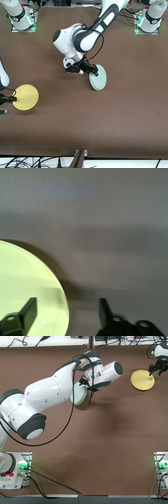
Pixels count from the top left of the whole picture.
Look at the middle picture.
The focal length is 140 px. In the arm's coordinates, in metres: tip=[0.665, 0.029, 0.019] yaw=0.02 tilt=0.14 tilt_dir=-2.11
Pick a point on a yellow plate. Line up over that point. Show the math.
Yellow plate: pixel (6, 285)
Where the gripper would land: (71, 295)
Error right in the image ≈ -0.086 m
Error up in the image ≈ 0.015 m
Image right, in the arm's axes = (cos(yaw), sin(yaw)) = (cos(0.02), sin(0.02)) = (1.000, 0.020)
Image up, in the arm's axes = (-sin(yaw), cos(yaw)) = (-0.020, 1.000)
Move = error right * image right + error up * image up = -0.086 * (1.000, 0.020) + 0.015 * (-0.020, 1.000) = (-0.086, 0.013) m
New position = tip + move = (0.665, 0.029) + (-0.086, 0.013) = (0.579, 0.042) m
Distance to move = sqrt((-0.086)^2 + 0.013^2) = 0.087 m
Already lined up (within 0.02 m)? 0.087 >= 0.02, so no
